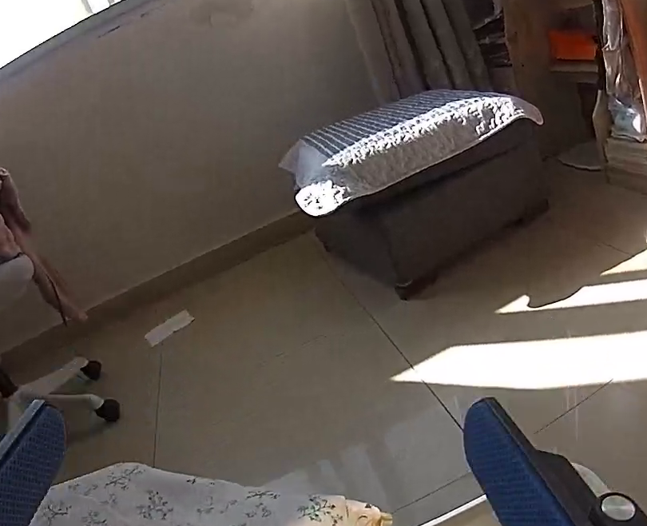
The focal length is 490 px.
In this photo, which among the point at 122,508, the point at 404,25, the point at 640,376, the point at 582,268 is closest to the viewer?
the point at 122,508

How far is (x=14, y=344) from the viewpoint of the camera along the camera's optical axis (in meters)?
1.779

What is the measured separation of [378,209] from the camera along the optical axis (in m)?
1.139

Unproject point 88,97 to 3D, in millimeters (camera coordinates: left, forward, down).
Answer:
(848, 1588, -612)

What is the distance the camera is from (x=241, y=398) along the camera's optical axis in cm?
109.7

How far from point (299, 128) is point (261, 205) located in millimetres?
331

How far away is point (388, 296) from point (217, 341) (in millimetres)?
504

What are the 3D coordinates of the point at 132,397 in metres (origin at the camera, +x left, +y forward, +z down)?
(0.526, 1.263, 0.377)

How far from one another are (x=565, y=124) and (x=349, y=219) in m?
1.010

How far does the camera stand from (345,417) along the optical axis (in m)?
0.921

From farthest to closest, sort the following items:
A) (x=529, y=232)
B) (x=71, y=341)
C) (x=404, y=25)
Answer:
(x=71, y=341)
(x=404, y=25)
(x=529, y=232)

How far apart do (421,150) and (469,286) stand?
0.341 m

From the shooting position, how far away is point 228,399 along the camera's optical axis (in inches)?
43.82

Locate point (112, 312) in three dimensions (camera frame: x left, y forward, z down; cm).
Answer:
(83.5, 182.6, 19.9)

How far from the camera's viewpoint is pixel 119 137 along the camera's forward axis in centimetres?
166.6

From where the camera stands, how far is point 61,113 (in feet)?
5.173

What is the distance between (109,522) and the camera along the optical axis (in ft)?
1.579

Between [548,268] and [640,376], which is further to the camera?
[548,268]

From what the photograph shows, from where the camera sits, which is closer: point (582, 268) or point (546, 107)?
point (582, 268)

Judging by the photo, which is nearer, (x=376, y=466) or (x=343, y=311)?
(x=376, y=466)

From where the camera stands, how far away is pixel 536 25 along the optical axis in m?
1.499

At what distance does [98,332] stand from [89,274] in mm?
233

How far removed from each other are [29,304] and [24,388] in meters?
0.695
